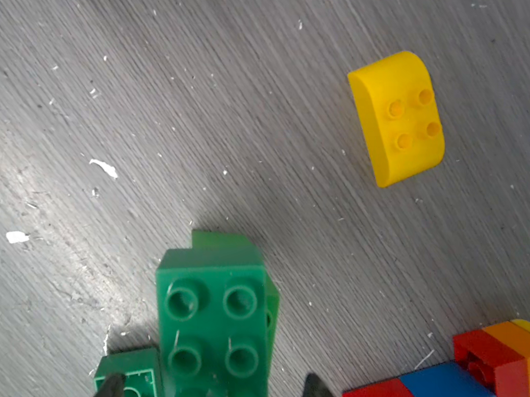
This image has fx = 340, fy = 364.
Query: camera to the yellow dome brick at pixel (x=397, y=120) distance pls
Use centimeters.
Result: The camera sees the yellow dome brick at pixel (x=397, y=120) at a depth of 17.3 centimeters.
